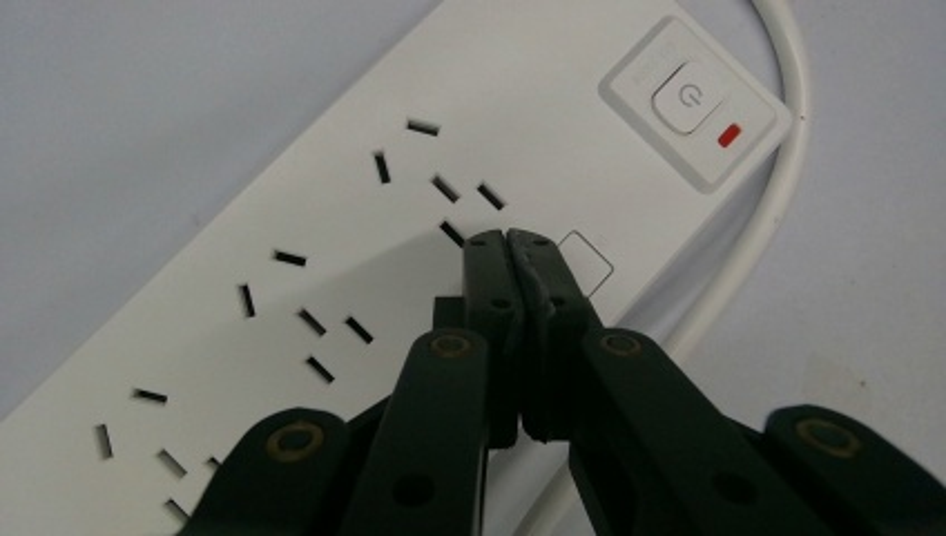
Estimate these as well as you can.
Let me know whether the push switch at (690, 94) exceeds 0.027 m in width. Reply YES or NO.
NO.
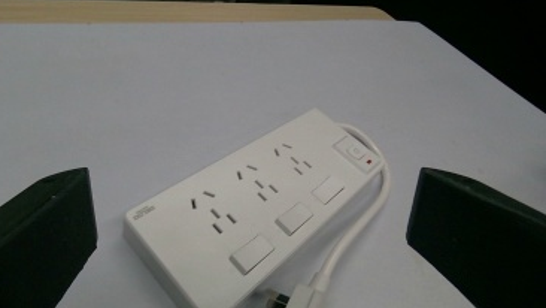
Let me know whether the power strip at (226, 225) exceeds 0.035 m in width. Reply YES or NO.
YES.
